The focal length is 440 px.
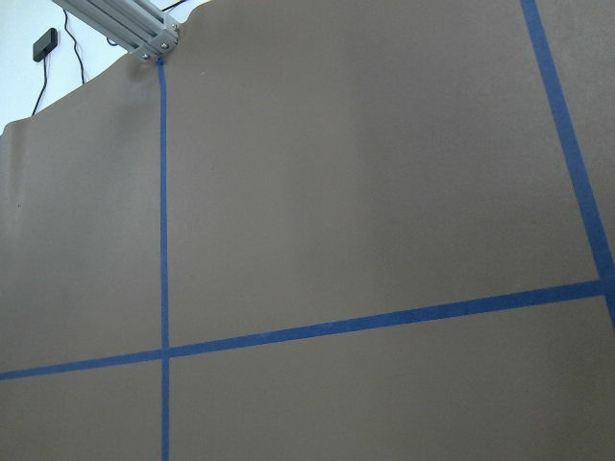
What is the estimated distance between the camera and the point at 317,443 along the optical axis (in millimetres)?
355

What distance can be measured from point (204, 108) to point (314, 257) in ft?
0.778

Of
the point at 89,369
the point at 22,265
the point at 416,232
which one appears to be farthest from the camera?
the point at 22,265

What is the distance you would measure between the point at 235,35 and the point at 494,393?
0.445m

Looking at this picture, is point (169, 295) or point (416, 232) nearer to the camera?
point (416, 232)

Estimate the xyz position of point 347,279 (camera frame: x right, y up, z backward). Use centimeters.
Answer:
(3.3, -4.3, -37.3)

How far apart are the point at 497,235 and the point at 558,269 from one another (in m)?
0.045

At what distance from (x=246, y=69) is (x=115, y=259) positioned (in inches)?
10.67

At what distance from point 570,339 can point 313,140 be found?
0.263 metres

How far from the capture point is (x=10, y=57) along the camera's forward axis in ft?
3.484

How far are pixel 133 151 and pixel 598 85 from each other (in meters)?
0.491

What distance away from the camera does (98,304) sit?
0.529 metres

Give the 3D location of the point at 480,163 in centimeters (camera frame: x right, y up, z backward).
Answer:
(13.2, 5.0, -33.7)

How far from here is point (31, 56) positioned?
1.006 m

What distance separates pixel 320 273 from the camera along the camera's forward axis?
1.269 feet

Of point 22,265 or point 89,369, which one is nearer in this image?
point 89,369

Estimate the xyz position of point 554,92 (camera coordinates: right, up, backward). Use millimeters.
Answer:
(180, 99, -321)

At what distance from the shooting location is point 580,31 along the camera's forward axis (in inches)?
12.62

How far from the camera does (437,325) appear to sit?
328mm

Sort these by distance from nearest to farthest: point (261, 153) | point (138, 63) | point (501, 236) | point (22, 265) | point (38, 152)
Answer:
point (501, 236)
point (261, 153)
point (138, 63)
point (22, 265)
point (38, 152)

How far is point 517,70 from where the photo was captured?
1.110 ft

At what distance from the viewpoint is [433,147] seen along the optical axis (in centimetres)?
35.9
